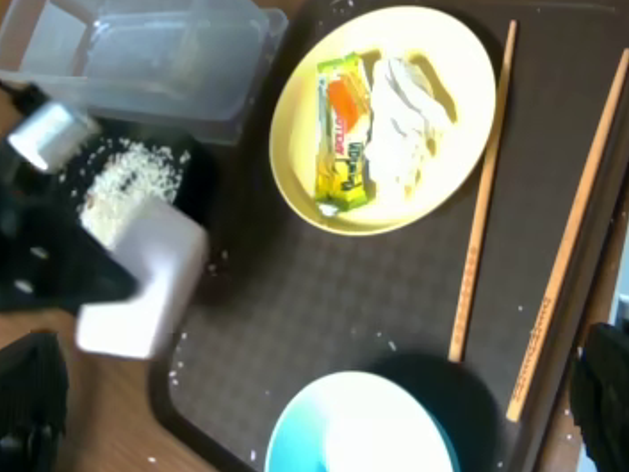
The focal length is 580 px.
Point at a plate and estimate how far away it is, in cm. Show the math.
Position in the image: (419, 34)
Opposite edges: (294, 210), (471, 32)
Size in the image = sqrt((471 - 294)^2 + (210 - 32)^2) = 251 px
True size: about 18.6 cm
Distance from the camera = focal length * true size / size in the image = 580 * 18.6 / 251 = 43.0 cm
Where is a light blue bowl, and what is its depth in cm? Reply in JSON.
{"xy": [357, 435], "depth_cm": 36.6}
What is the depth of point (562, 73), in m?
0.381
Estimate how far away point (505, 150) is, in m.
0.385
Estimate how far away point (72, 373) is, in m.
0.539
